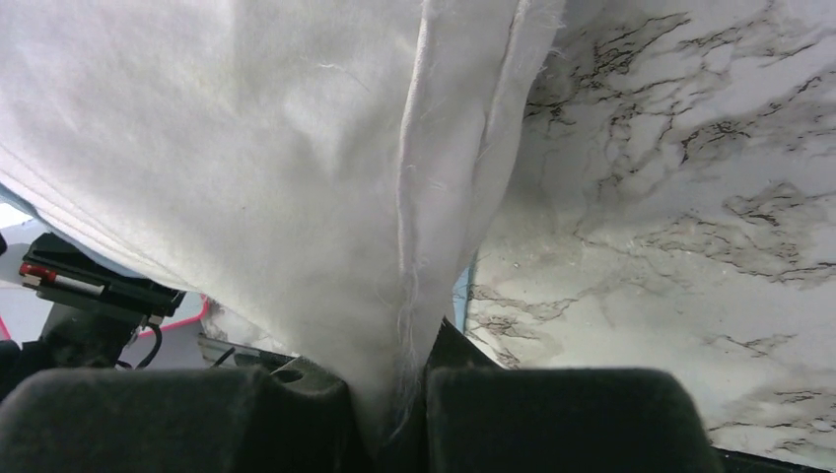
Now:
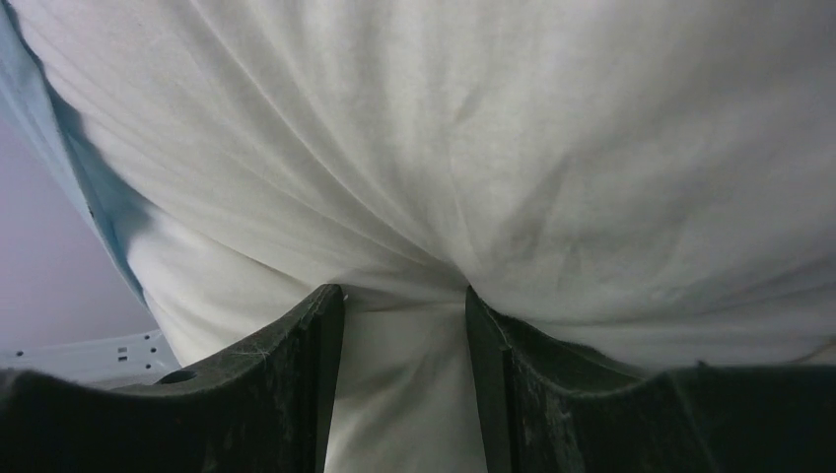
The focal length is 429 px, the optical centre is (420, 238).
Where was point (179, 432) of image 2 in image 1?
on the gripper
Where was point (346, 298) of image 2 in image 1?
moved
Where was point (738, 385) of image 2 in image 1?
on the gripper
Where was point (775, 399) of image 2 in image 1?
on the gripper
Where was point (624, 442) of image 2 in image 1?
on the gripper
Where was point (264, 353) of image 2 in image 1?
on the gripper
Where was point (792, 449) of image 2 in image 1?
on the gripper
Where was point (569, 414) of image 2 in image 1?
on the gripper
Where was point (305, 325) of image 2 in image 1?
on the gripper
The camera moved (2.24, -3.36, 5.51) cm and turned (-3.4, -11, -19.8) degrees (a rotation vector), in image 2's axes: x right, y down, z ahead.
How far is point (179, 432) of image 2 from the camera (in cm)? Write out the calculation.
Match in image 1: it moves with the camera, so can't triangulate
Depth by eye ≈ 5.0 cm
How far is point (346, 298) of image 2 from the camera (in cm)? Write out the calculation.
Match in image 1: it moved, so can't triangulate
Depth by eye ≈ 14.3 cm
